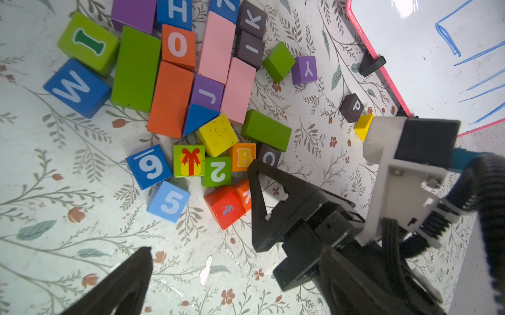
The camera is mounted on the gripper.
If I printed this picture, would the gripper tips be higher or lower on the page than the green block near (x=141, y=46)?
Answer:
In the picture, the gripper tips appear lower than the green block near (x=141, y=46).
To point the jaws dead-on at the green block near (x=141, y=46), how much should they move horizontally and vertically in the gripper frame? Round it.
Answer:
Go 8 cm left and 10 cm up.
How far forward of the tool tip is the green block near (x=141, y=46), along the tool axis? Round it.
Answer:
Estimated 11 cm.
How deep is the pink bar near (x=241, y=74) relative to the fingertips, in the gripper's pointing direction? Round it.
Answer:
Approximately 14 cm.
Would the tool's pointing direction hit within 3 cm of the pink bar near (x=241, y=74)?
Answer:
No.
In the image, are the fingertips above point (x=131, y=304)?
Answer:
Yes.
